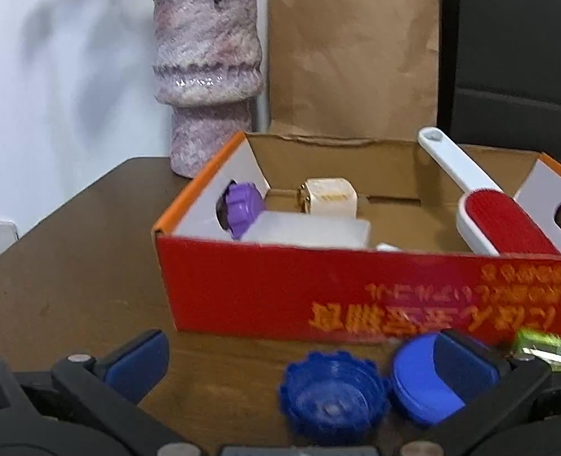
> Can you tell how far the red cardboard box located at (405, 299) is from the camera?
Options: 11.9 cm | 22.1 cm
22.1 cm
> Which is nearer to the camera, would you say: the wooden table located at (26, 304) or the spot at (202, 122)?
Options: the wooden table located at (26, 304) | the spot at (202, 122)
the wooden table located at (26, 304)
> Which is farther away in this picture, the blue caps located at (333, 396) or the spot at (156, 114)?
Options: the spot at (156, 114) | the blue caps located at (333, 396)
the spot at (156, 114)
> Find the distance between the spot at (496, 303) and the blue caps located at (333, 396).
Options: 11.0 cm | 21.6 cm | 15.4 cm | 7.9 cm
11.0 cm
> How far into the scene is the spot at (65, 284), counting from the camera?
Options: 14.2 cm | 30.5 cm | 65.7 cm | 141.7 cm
30.5 cm
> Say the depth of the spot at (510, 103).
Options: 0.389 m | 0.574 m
0.389 m
